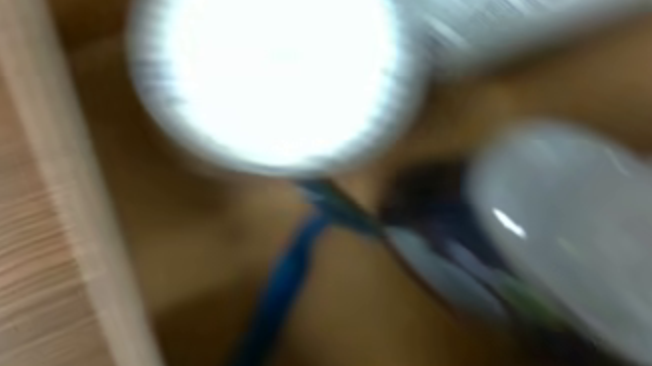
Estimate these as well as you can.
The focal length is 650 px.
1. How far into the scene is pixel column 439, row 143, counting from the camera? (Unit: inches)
About 11.6 in from the camera.
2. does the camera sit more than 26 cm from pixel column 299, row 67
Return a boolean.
false
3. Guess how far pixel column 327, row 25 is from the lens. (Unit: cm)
Roughly 19.9 cm from the viewpoint.
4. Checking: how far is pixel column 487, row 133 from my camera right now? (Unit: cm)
The camera is 29.9 cm from pixel column 487, row 133.
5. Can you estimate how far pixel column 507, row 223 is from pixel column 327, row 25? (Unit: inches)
Roughly 3.0 in in a straight line.
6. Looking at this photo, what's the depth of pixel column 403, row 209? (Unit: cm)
About 26.3 cm from the camera.
